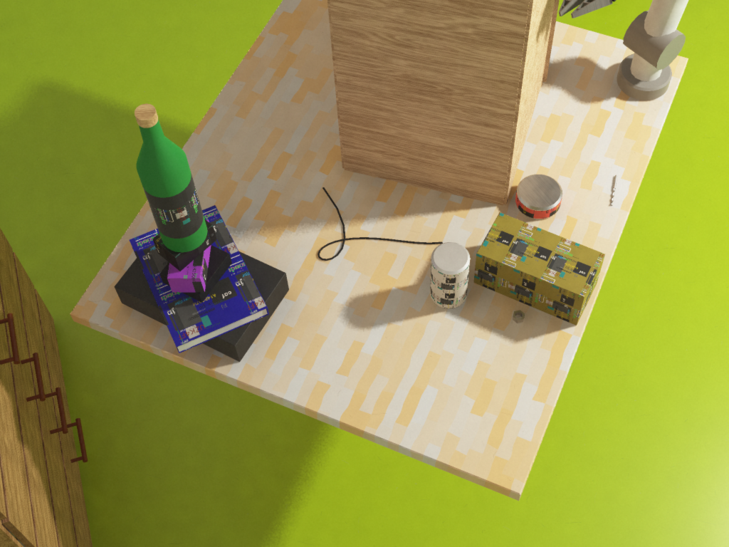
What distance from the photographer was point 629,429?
2.403m

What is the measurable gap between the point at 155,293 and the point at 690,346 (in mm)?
1352

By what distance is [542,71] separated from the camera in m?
2.061

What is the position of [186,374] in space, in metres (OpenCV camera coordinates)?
(-0.428, 0.243, 2.522)

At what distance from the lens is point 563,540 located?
2.272 metres

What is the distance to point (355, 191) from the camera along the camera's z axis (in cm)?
200.5

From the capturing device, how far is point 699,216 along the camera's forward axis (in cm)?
271.0

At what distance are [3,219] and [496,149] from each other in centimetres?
152.4

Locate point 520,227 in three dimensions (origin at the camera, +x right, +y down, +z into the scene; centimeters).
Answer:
(27.3, -8.0, 183.0)

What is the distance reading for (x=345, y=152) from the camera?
1.985 meters

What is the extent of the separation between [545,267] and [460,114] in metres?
0.300

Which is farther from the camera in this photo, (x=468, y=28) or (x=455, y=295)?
(x=455, y=295)

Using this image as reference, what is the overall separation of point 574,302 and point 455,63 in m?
0.450

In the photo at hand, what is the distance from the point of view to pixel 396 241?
193.8 cm

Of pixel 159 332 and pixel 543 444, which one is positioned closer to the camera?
pixel 159 332

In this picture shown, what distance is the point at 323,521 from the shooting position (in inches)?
91.14
